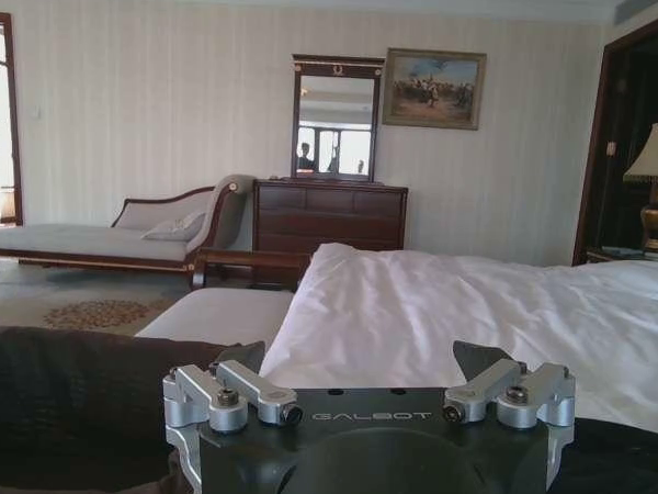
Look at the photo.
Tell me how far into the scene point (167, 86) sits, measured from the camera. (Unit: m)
~3.466 m

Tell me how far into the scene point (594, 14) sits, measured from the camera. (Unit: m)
~3.352 m

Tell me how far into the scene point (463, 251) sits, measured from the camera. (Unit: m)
~3.641 m

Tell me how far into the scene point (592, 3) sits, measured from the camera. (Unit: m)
~3.340 m

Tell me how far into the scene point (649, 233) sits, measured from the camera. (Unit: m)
~2.369 m

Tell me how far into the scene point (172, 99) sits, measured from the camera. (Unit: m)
~3.481 m

